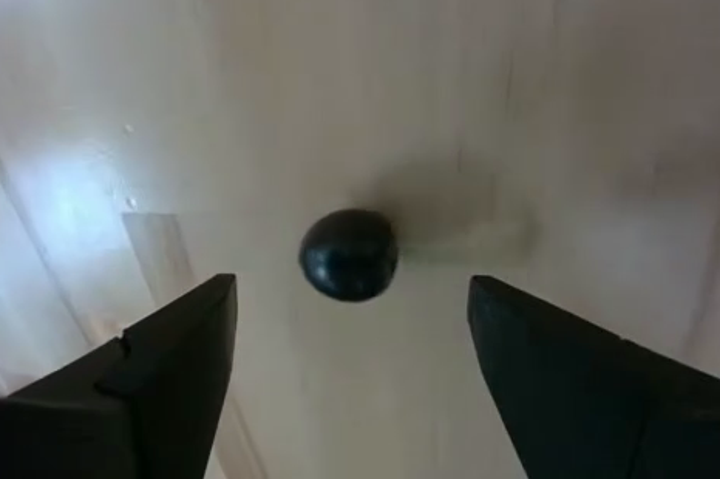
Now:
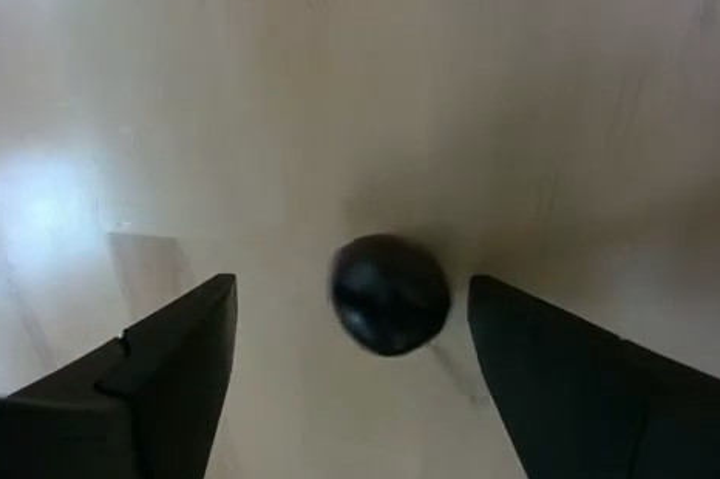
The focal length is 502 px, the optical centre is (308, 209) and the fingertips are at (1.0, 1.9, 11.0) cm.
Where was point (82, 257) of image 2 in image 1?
[102, 236]
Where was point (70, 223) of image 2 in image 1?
[89, 207]
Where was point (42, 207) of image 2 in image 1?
[65, 195]
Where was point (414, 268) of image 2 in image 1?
[368, 229]
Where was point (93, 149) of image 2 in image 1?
[102, 142]
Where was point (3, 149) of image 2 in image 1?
[30, 146]
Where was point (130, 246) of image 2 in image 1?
[141, 224]
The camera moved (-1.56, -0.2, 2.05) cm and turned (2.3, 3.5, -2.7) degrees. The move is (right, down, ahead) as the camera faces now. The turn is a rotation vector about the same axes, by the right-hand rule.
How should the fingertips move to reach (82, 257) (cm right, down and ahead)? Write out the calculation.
In image 1: (102, 236)
Lens distortion: small
Corrected for the turn = (102, 236) rotated by (-2.3, -3.5, 2.7) degrees = (63, 247)
Disparity in x = 63 − 82 = -19 px
Pixels from centre = 63 − 308 = -245 px
Depth = (focal length × move right − pixels from centre × move ahead) / disparity = (502 × (-1.56) − (-245) × 2.05) / (-19) = (-783.12 − (-502.25)) / (-19) = -280.87 / (-19) = 14.8 cm
Right of the camera = (x − centre x) × depth / focal length = (82 − 308) × 14.8 / 502 = -6.7 cm
Down from the camera = (y − centre y) × depth / focal length = (257 − 209) × 14.8 / 502 = 1.4 cm
From the fingertips = (right, down, depth) − fingertips = (-6.7, 1.4, 14.8) − (1.0, 1.9, 11.0) = (-7.7, -0.5, 3.8) cm
Between the fingers? no
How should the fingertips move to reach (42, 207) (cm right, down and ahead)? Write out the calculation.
In image 1: (65, 195)
Lens distortion: small
Corrected for the turn = (65, 195) rotated by (-2.3, -3.5, 2.7) degrees = (27, 202)
Disparity in x = 27 − 42 = -15 px
Pixels from centre = 27 − 308 = -281 px
Depth = (focal length × move right − pixels from centre × move ahead) / disparity = (502 × (-1.56) − (-281) × 2.05) / (-15) = (-783.12 − (-576.05)) / (-15) = -207.07 / (-15) = 13.8 cm
Right of the camera = (x − centre x) × depth / focal length = (42 − 308) × 13.8 / 502 = -7.3 cm
Down from the camera = (y − centre y) × depth / focal length = (207 − 209) × 13.8 / 502 = -0.1 cm
From the fingertips = (right, down, depth) − fingertips = (-7.3, -0.1, 13.8) − (1.0, 1.9, 11.0) = (-8.3, -2.0, 2.8) cm
Between the fingers? no
